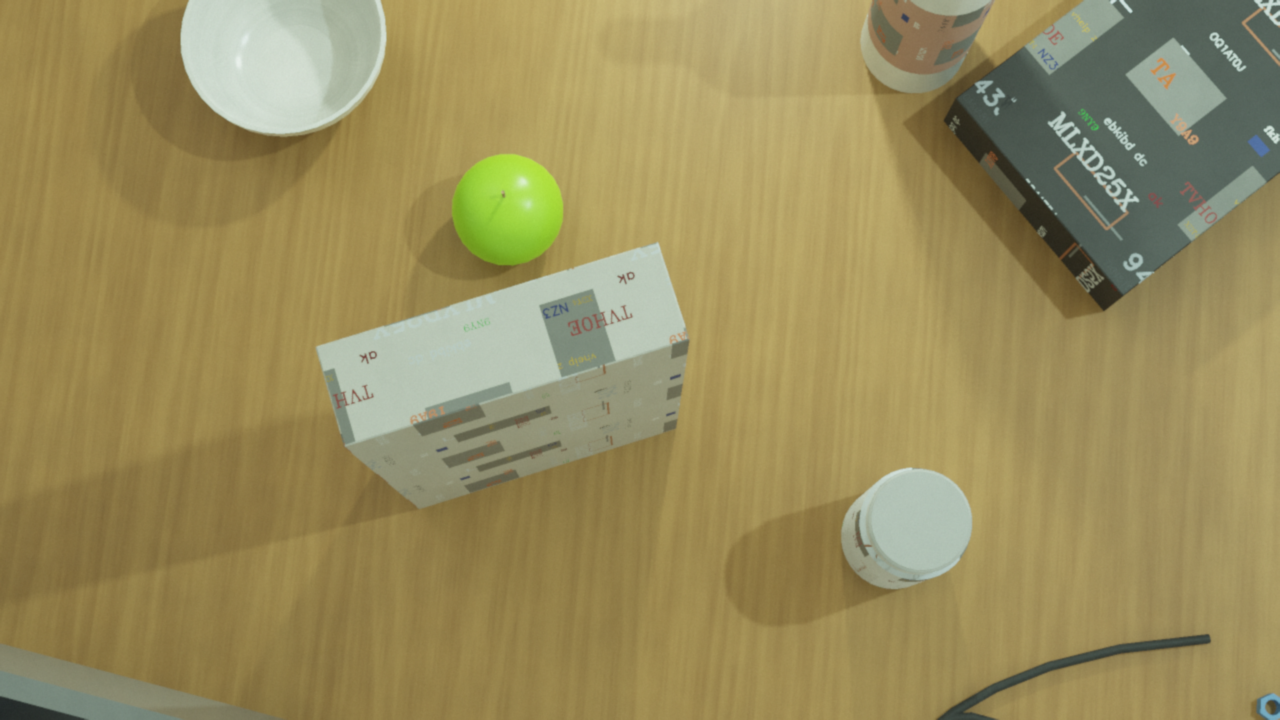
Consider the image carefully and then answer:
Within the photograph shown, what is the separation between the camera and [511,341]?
0.918 m

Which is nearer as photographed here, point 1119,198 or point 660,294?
point 660,294

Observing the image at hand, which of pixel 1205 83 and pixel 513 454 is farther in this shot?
pixel 1205 83

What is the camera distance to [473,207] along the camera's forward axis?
119.5 centimetres

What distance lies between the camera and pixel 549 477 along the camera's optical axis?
1227 millimetres

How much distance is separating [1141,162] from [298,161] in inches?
23.14

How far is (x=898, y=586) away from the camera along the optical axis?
1.181m

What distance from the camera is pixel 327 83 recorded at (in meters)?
1.274

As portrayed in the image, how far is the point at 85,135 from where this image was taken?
50.05 inches

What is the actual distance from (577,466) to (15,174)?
452mm

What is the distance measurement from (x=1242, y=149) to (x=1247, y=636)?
0.332 meters

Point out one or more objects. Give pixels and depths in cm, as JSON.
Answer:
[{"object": "nut", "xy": [1262, 706], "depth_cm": 119.2}, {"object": "jar", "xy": [907, 528], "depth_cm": 109.4}]

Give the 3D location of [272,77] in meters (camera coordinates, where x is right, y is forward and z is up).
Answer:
(-0.263, 1.275, 0.202)

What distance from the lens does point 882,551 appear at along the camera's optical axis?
109.1 cm

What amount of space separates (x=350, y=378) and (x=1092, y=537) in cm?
56.3

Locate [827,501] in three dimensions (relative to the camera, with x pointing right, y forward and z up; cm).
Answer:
(12.9, 122.5, -9.7)

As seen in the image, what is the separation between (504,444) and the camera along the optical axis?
106.3cm

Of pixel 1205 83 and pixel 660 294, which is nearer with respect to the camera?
pixel 660 294
